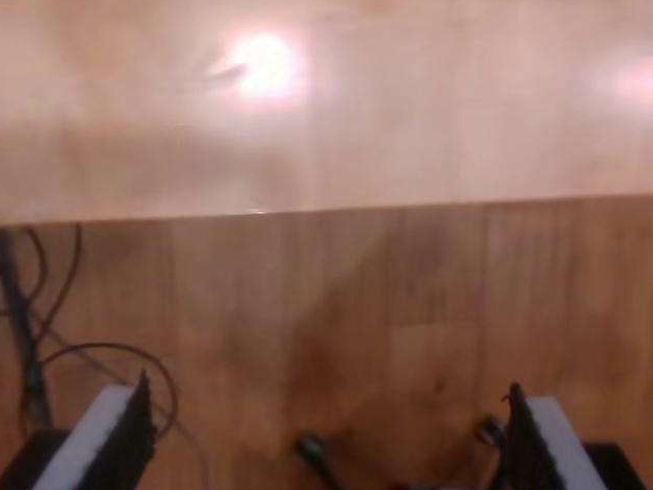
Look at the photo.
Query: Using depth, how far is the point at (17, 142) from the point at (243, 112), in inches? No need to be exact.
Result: about 4 inches
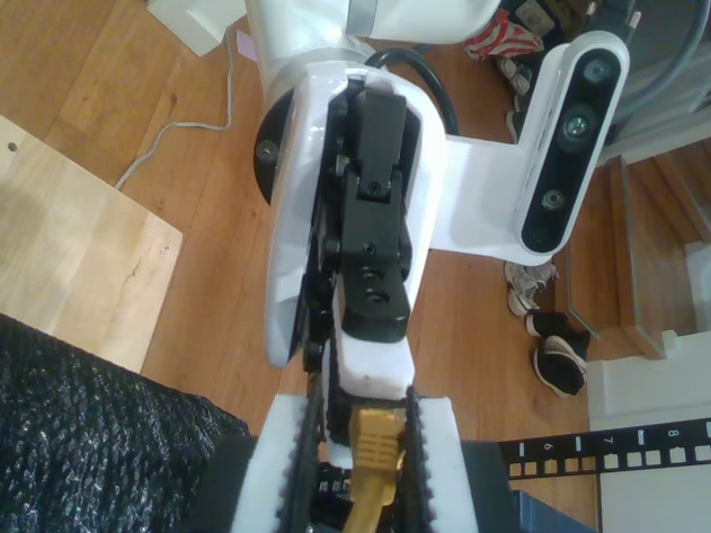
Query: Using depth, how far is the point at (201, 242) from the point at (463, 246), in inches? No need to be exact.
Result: about 62 inches
